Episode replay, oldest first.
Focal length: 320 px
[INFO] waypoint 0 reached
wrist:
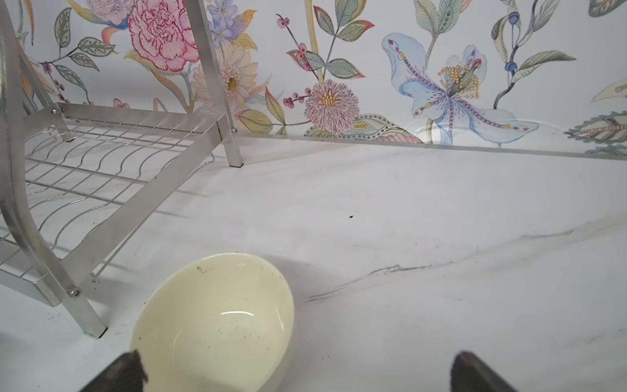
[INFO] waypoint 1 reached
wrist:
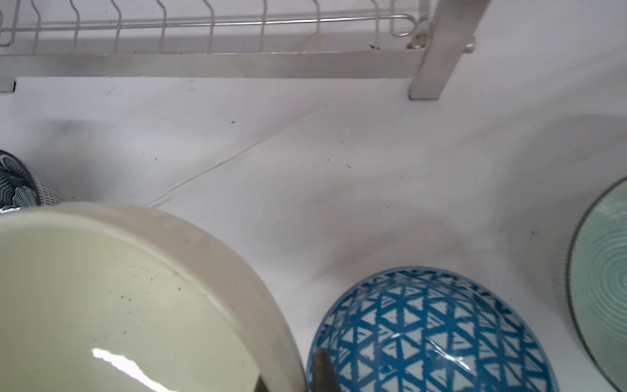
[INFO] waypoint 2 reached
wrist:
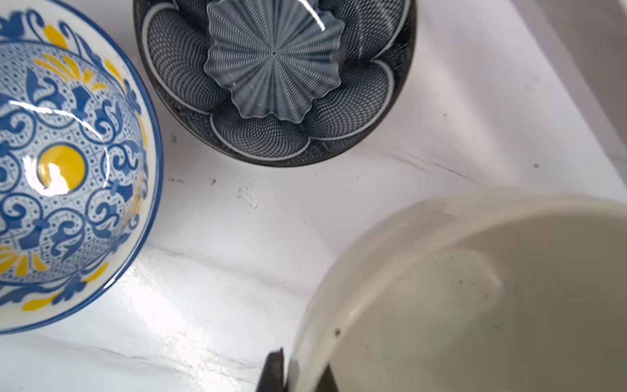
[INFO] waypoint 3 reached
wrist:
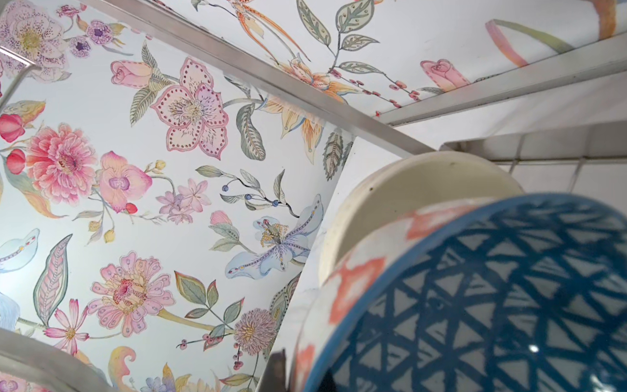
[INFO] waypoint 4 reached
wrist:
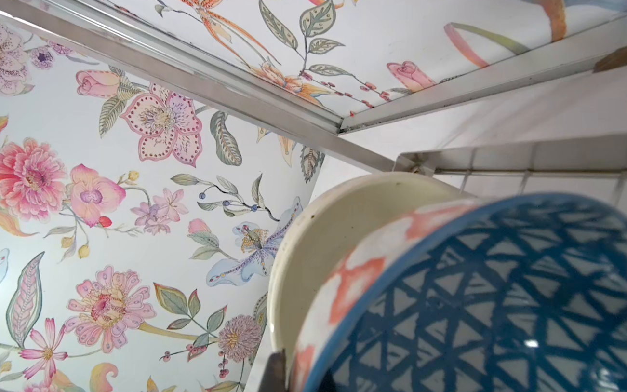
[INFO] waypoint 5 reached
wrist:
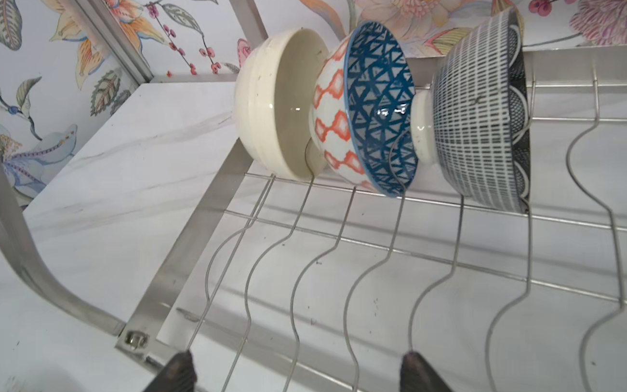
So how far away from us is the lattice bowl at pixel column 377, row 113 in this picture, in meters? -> 0.286 m
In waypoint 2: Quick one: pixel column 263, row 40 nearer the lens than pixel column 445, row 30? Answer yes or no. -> Yes
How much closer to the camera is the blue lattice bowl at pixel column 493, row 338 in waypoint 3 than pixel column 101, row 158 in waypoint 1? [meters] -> 0.133 m
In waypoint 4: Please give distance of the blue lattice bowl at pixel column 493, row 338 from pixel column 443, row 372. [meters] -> 0.023 m
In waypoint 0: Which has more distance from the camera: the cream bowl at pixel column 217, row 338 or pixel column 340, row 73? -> Pixel column 340, row 73
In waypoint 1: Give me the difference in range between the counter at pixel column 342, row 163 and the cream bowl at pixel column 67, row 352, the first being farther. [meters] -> 0.131 m
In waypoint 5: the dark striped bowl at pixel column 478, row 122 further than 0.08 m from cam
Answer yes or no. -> Yes
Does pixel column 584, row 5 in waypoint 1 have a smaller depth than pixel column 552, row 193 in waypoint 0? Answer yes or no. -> Yes
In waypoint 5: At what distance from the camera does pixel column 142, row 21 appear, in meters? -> 0.546 m
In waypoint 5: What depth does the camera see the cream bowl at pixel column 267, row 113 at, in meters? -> 0.217 m
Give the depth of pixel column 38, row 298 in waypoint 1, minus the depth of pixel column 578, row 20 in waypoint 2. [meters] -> -0.068 m
